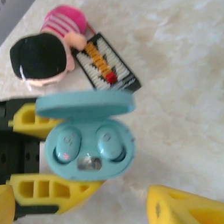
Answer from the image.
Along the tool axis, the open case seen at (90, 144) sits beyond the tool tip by 5 centimetres.
